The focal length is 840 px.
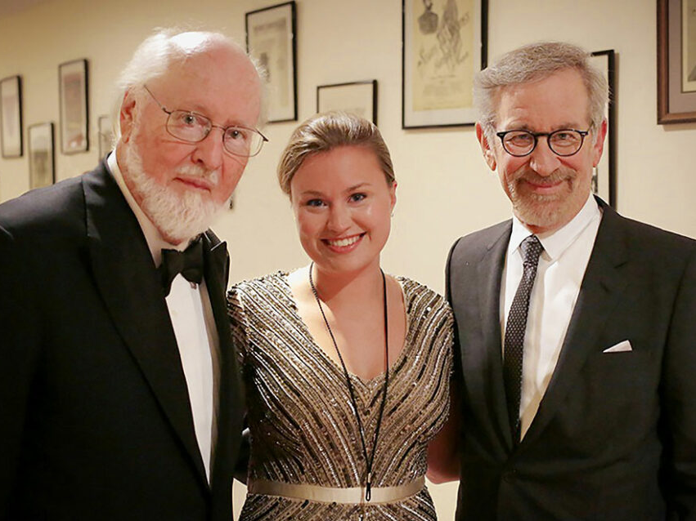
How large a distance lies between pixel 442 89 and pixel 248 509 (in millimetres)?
2129

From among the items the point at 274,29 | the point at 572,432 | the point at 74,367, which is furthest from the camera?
the point at 274,29

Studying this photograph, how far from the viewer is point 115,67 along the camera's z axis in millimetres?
5724

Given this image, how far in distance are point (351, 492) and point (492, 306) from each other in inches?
20.9

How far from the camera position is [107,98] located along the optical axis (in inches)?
229

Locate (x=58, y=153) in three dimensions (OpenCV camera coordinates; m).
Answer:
(-2.22, -0.83, 6.48)

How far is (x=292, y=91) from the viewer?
14.1 ft

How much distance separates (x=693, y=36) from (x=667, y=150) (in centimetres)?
37

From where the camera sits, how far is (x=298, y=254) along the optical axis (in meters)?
4.35

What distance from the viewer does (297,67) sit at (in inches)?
169

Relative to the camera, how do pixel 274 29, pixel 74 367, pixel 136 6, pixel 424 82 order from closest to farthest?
pixel 74 367 < pixel 424 82 < pixel 274 29 < pixel 136 6

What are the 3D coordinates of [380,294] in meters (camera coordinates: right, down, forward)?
(0.08, 0.08, 2.06)

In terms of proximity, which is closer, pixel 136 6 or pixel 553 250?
pixel 553 250

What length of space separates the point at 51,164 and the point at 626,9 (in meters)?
4.97

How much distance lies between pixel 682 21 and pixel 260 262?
262 centimetres

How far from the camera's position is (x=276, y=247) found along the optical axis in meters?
4.49

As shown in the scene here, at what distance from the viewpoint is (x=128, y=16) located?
554 centimetres

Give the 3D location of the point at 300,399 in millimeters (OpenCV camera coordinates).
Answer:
(-107, 315, 1891)

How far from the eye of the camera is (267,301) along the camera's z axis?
2.00 metres

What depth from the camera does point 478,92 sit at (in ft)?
6.53

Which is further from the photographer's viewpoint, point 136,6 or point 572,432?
point 136,6

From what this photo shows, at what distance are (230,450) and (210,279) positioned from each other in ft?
1.14
